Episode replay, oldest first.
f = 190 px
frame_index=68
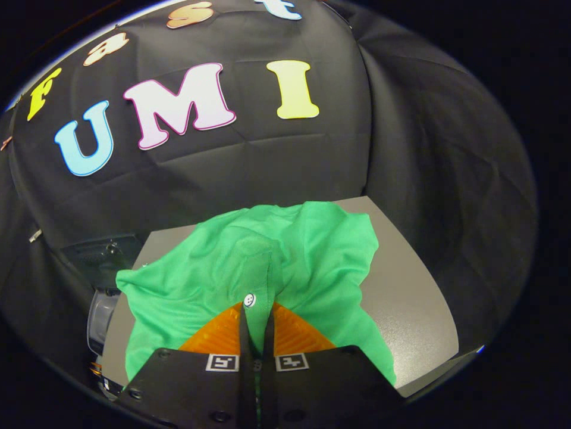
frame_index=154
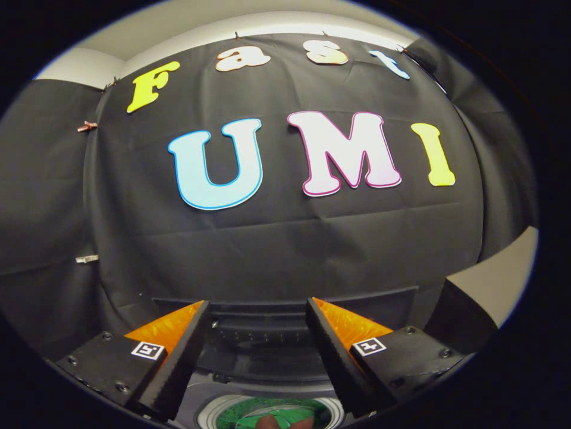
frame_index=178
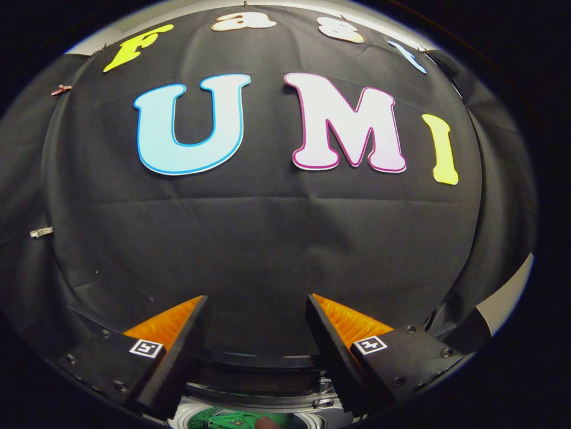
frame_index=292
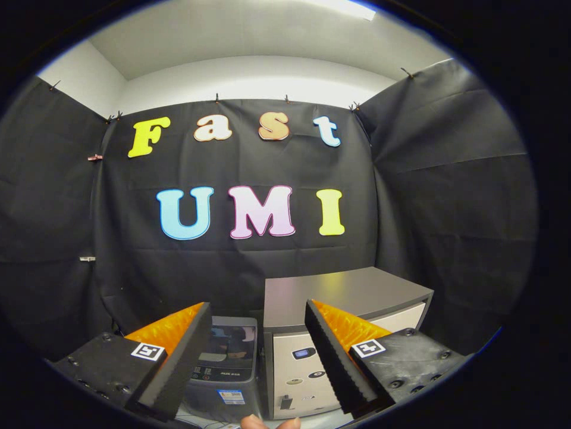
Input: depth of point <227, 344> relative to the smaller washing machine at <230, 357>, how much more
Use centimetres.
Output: 6.4
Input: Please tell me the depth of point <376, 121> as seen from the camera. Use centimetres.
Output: 108.8
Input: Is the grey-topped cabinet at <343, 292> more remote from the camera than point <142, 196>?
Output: No.
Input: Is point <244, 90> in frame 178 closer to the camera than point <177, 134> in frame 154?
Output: Yes.
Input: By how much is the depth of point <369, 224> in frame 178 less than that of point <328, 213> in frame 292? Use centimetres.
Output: 64.4
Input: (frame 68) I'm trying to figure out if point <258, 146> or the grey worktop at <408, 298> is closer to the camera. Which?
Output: grey worktop at <408, 298>
